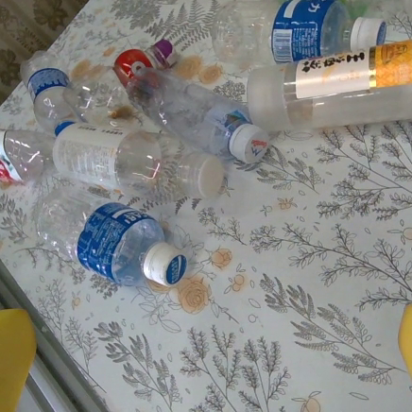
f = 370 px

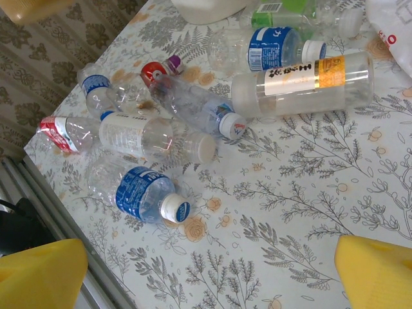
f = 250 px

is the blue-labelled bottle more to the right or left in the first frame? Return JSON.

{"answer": "left"}

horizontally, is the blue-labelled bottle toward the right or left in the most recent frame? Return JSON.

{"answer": "left"}

